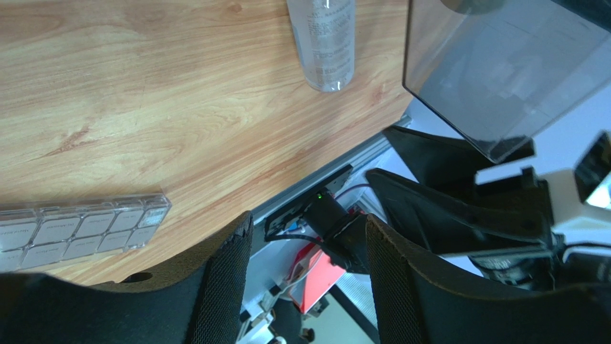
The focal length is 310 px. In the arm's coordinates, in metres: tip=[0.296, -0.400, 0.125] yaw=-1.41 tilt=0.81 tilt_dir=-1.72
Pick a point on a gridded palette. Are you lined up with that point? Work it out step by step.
Gridded palette: at (54, 232)
Spot straight below the gripper: (180, 90)
Offset right in the image ≈ -0.104 m
Offset up in the image ≈ -0.031 m
Image right, in the arm's axes = (cos(yaw), sin(yaw)) = (cos(-1.41), sin(-1.41)) = (0.160, -0.987)
Image up, in the arm's axes = (-sin(yaw), cos(yaw)) = (0.987, 0.160)
Move = offset right * image right + offset up * image up = -0.104 * (0.160, -0.987) + (-0.031) * (0.987, 0.160) = (-0.047, 0.098) m
Target = tip + move = (0.296, -0.400) + (-0.047, 0.098) = (0.249, -0.302) m
Length of the move = sqrt((-0.047)^2 + 0.098^2) = 0.109 m
Lined up (within 0.02 m)? 0.109 >= 0.02, so no
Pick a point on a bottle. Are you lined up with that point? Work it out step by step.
Bottle: at (321, 17)
Spot straight below the gripper: (180, 90)
Offset right in the image ≈ 0.083 m
Offset up in the image ≈ 0.024 m
Image right, in the arm's axes = (cos(yaw), sin(yaw)) = (cos(-1.41), sin(-1.41)) = (0.160, -0.987)
Image up, in the arm's axes = (-sin(yaw), cos(yaw)) = (0.987, 0.160)
Move = offset right * image right + offset up * image up = 0.083 * (0.160, -0.987) + 0.024 * (0.987, 0.160) = (0.037, -0.078) m
Target = tip + move = (0.296, -0.400) + (0.037, -0.078) = (0.333, -0.478) m
Length of the move = sqrt(0.037^2 + (-0.078)^2) = 0.086 m
Lined up (within 0.02 m)? 0.086 >= 0.02, so no
